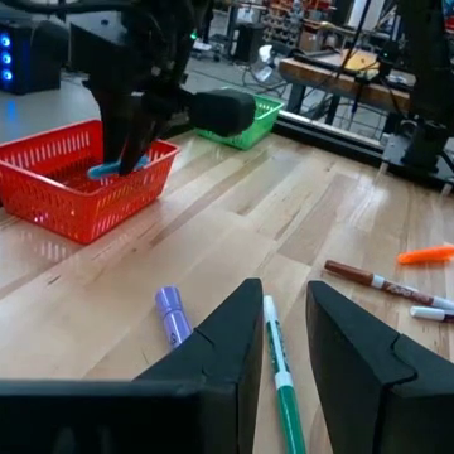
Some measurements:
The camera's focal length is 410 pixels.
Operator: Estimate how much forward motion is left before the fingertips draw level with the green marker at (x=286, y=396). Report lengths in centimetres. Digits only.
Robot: 10.3
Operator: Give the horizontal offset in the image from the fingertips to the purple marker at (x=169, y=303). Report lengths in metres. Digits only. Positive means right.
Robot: -0.072
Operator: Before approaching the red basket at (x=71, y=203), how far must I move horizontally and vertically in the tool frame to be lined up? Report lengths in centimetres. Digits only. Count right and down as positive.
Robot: -15.8, +3.5
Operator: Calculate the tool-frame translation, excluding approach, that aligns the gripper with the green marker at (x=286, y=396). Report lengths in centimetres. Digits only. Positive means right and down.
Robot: +0.9, +12.5
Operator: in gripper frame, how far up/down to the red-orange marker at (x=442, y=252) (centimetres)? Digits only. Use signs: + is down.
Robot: +12.7
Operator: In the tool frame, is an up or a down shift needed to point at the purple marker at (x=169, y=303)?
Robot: down
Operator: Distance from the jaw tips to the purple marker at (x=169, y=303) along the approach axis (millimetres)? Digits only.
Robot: 160
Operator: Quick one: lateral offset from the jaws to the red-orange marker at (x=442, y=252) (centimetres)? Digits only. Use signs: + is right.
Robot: +20.3
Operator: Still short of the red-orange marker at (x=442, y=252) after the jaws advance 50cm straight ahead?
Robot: no
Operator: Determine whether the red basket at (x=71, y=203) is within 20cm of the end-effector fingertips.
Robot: no
